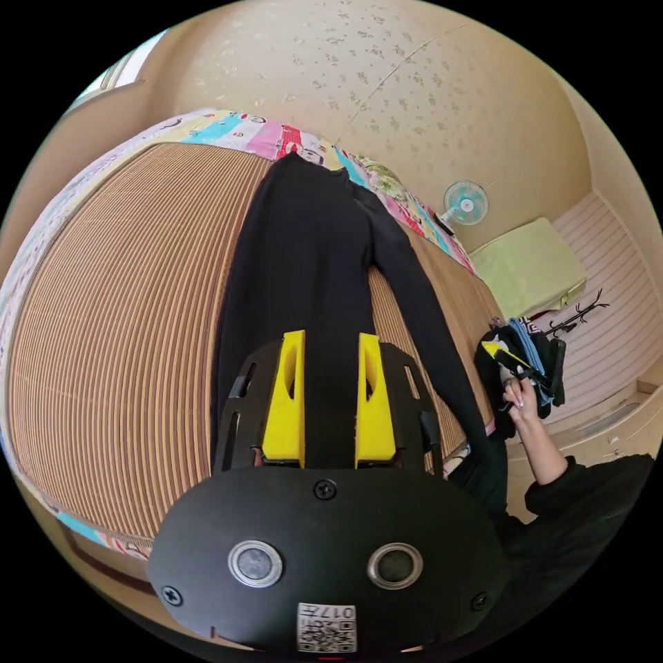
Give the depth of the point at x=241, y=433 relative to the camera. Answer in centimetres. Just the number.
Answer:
6.5
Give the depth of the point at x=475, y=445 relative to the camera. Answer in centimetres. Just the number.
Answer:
29.5
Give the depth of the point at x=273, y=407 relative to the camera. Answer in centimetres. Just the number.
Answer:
7.5
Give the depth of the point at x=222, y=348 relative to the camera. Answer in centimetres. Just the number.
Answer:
18.5
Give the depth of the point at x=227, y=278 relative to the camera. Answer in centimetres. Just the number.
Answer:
22.1
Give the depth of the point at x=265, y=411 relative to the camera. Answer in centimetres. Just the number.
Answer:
7.3
